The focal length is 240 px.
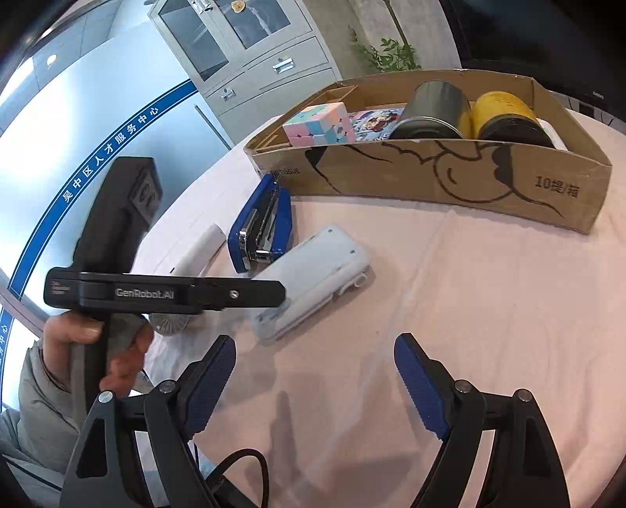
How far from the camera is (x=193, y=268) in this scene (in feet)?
0.91

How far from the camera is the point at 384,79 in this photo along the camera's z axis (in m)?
0.37

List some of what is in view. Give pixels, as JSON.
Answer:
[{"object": "cardboard box", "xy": [391, 183]}, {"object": "stapler", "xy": [262, 226]}, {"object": "grey can", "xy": [434, 109]}, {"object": "pastel cube", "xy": [321, 125]}, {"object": "yellow can", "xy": [504, 113]}, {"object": "grey cabinet", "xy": [250, 51]}]

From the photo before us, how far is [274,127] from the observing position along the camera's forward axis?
1.172 ft

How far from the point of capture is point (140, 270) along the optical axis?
0.47 meters

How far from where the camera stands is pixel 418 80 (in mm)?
330

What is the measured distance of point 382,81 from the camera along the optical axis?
0.38m

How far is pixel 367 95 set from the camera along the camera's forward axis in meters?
0.42
